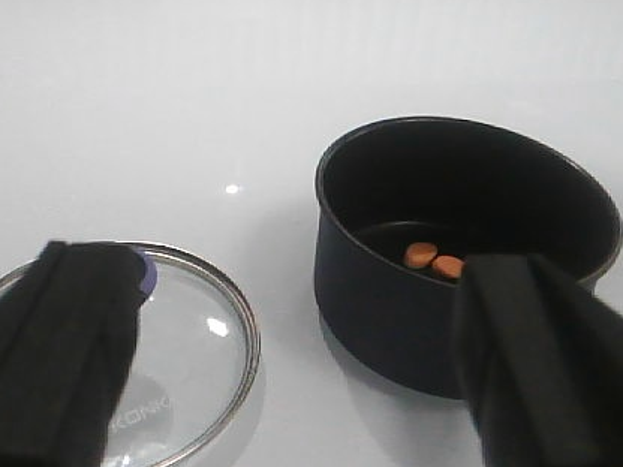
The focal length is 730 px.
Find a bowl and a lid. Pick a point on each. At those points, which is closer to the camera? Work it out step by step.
Bowl: pixel (467, 187), depth ≈ 49.4 cm
Lid: pixel (195, 367), depth ≈ 40.5 cm
Compare the depths: 40.5 < 49.4
Closer to the camera: lid
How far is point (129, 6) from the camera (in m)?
0.837
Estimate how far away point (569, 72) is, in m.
0.774
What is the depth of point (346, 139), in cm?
45.6
